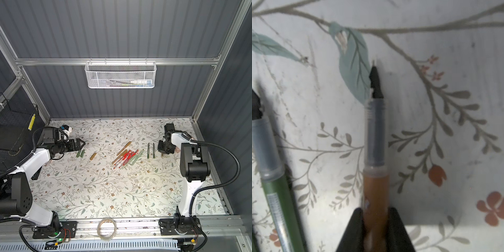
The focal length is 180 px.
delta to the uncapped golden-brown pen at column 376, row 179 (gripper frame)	1 mm to the left, 31 mm up, 4 mm back
